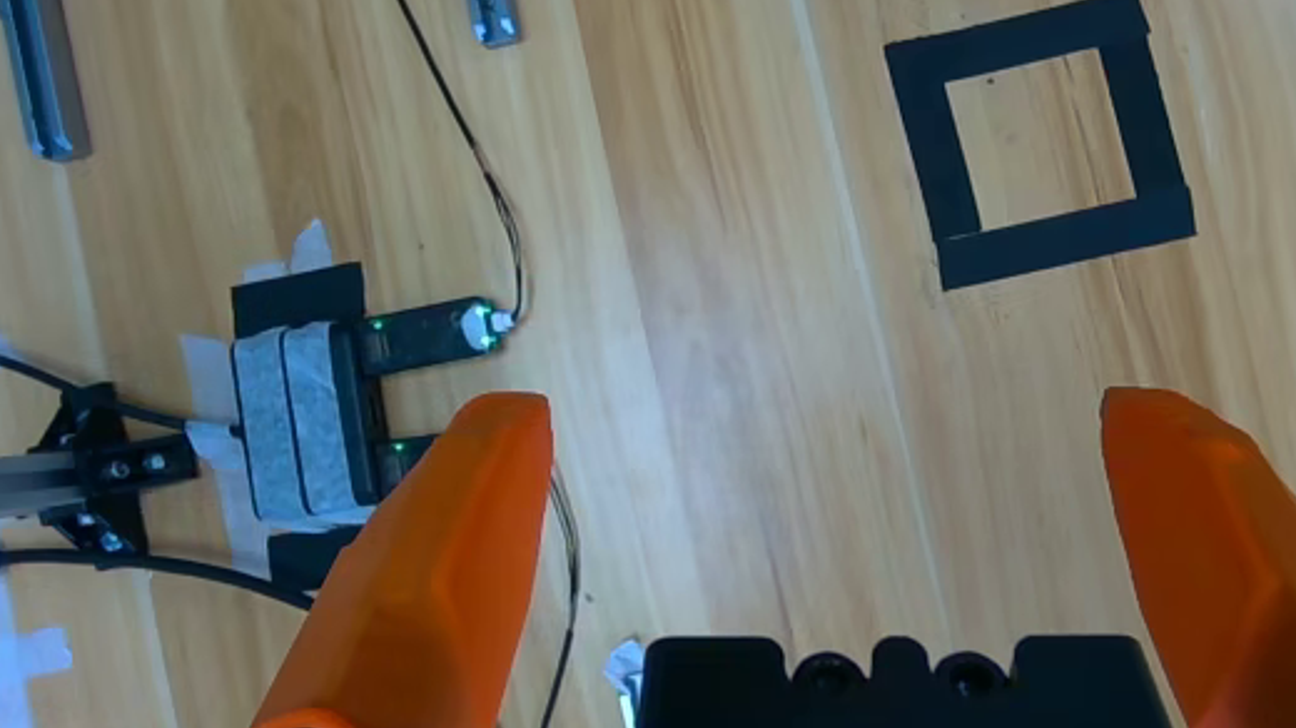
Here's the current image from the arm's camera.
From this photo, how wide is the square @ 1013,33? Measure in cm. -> 10.1 centimetres
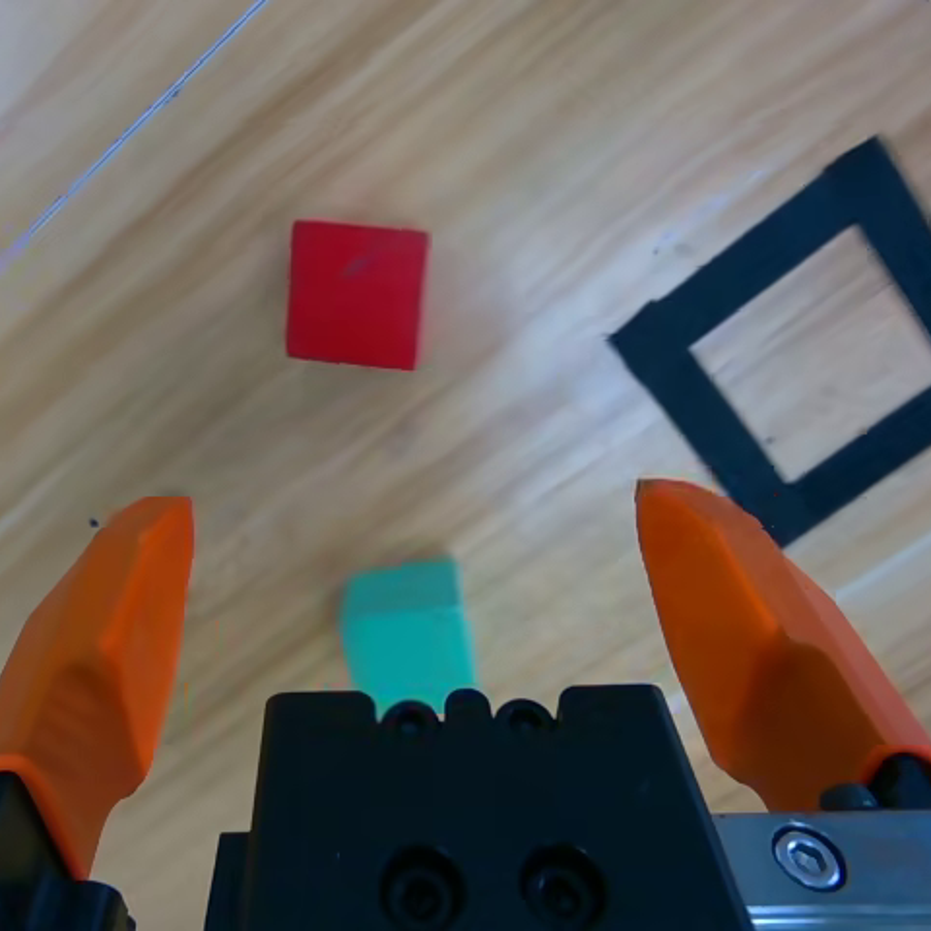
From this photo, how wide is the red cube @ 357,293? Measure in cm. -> 3.9 centimetres
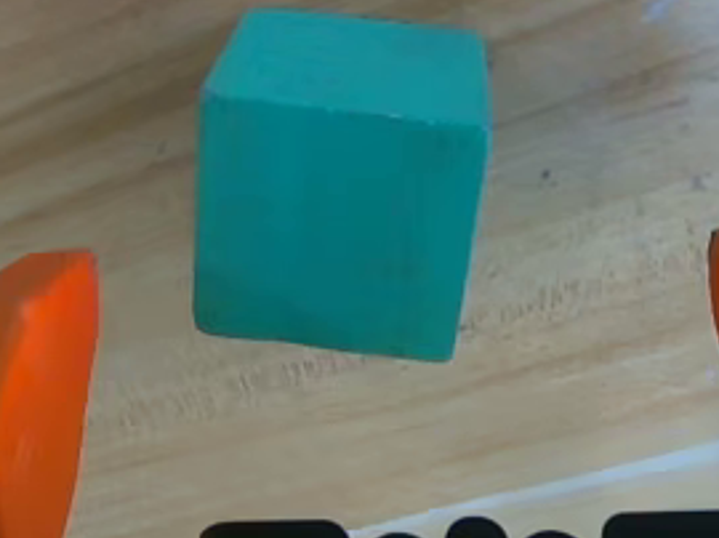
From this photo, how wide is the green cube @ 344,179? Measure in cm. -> 4.0 centimetres
